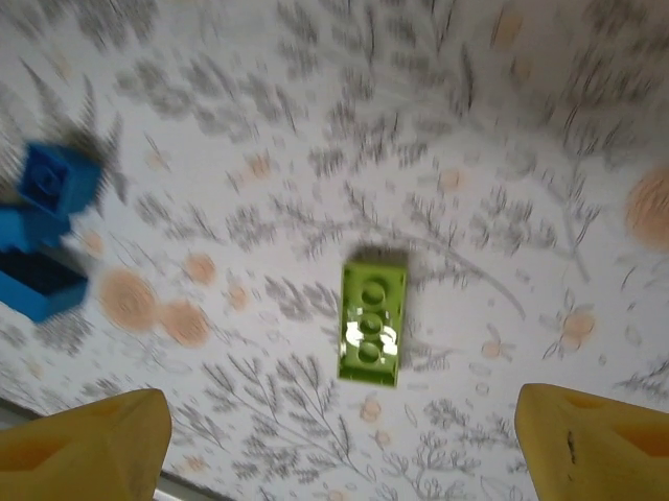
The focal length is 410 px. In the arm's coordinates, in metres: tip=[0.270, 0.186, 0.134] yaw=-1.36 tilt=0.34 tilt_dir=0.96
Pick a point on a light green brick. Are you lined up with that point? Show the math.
Light green brick: pixel (372, 325)
Where the gripper would land: (392, 280)
Offset right in the picture ≈ -0.010 m
Offset up in the picture ≈ -0.024 m
Picture right, in the arm's axes = (cos(yaw), sin(yaw)) = (cos(-1.36), sin(-1.36)) = (0.209, -0.978)
Picture up, in the arm's axes = (-sin(yaw), cos(yaw)) = (0.978, 0.209)
Move = offset right × picture right + offset up × picture up = -0.010 × (0.209, -0.978) + (-0.024) × (0.978, 0.209) = (-0.026, 0.005) m
New position = tip + move = (0.270, 0.186) + (-0.026, 0.005) = (0.244, 0.191) m
Length of the move = √((-0.026)² + 0.005²) = 0.026 m
Lined up (within 0.02 m)? 0.026 ≥ 0.02, so no
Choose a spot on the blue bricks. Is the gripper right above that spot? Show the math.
Blue bricks: pixel (37, 278)
Where the gripper would land: (392, 280)
Offset right in the picture ≈ -0.206 m
Offset up in the picture ≈ -0.005 m
Picture right, in the arm's axes = (cos(yaw), sin(yaw)) = (cos(-1.36), sin(-1.36)) = (0.209, -0.978)
Picture up, in the arm's axes = (-sin(yaw), cos(yaw)) = (0.978, 0.209)
Move = offset right × picture right + offset up × picture up = -0.206 × (0.209, -0.978) + (-0.005) × (0.978, 0.209) = (-0.048, 0.200) m
New position = tip + move = (0.270, 0.186) + (-0.048, 0.200) = (0.222, 0.386) m
Length of the move = √((-0.048)² + 0.200²) = 0.206 m
Lined up (within 0.02 m)? 0.206 ≥ 0.02, so no
